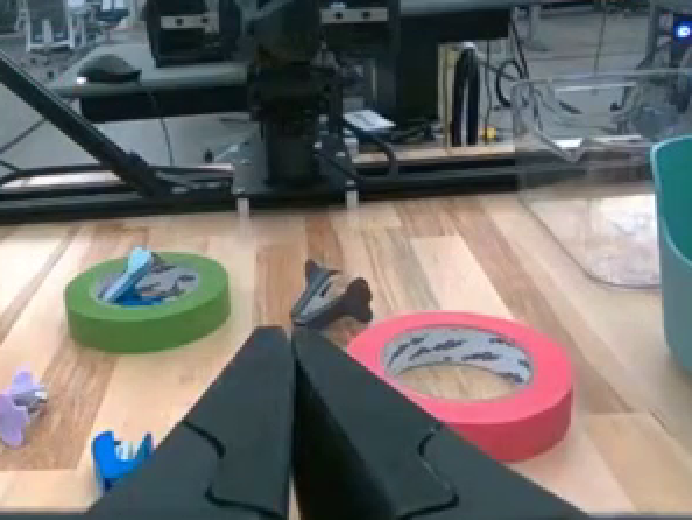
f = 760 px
A straight line from the surface at column 474, row 269 to the surface at column 82, row 80 would be 30.5in long.
The distance between the lens and the surface at column 299, row 206 is 29.7in.
From the lens, the surface at column 413, row 106 is about 47.6in away.
